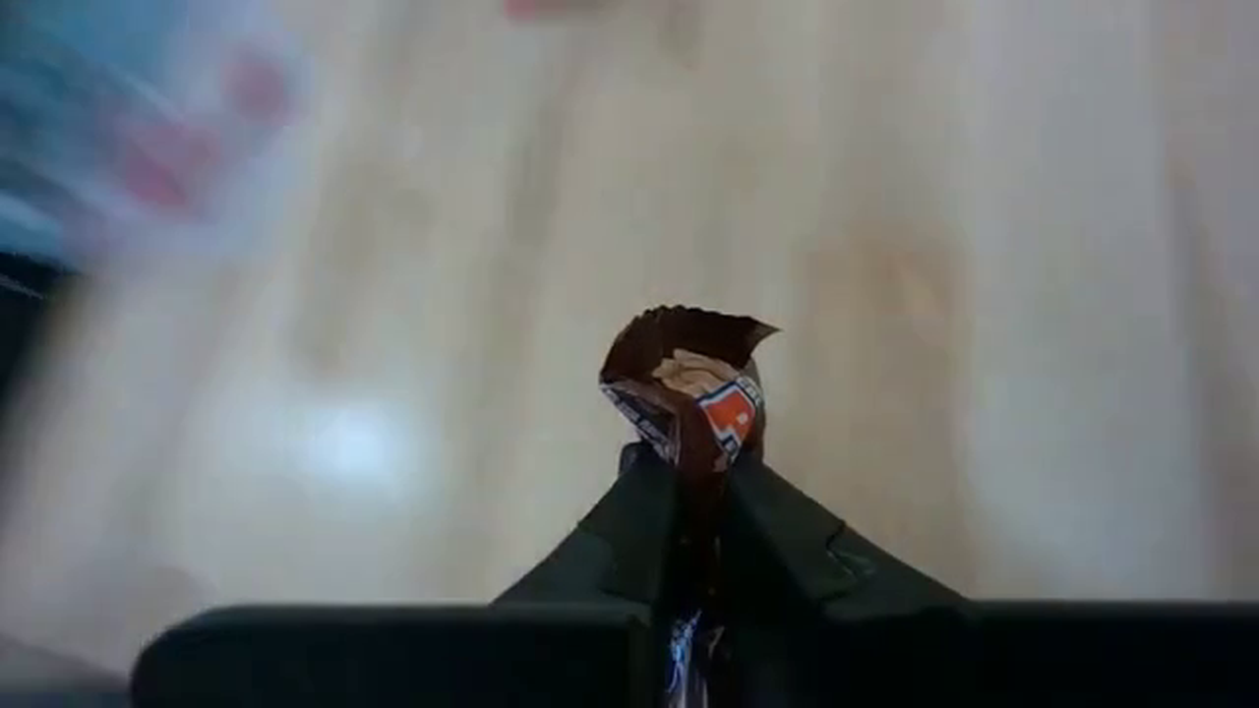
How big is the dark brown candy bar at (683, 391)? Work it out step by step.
Real size ≈ 2.7 cm
Endpoints: (601, 381), (761, 401)
Apparent size = sqrt((761 - 601)^2 + (401 - 381)^2) = 161 px
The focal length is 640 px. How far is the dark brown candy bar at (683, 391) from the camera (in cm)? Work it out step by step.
Depth = focal length * real size / apparent size = 640 * 2.7 / 161 = 10.7 cm
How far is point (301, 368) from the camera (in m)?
0.26
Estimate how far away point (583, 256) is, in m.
0.22
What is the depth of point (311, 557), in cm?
23.0
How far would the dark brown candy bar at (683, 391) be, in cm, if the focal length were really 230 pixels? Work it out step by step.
Depth = focal length * real size / apparent size = 230 * 2.7 / 161 = 3.9 cm
